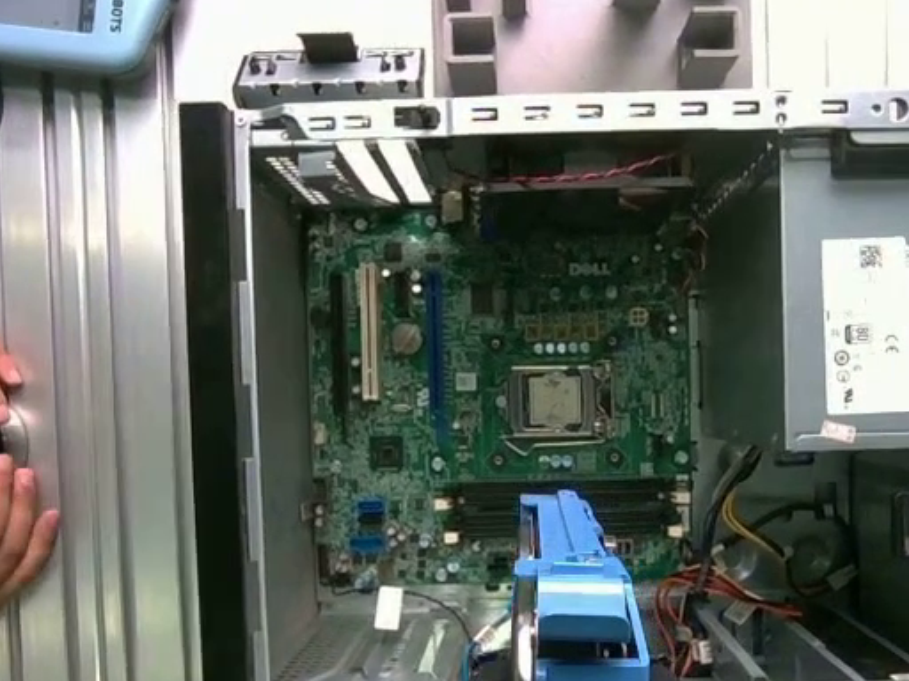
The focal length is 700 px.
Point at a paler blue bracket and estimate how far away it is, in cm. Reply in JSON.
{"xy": [590, 664], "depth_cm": 12.7}
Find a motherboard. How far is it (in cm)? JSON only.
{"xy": [487, 371], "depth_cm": 45.2}
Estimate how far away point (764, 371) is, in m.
0.339
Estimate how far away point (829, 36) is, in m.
0.463
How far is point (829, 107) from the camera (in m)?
0.293
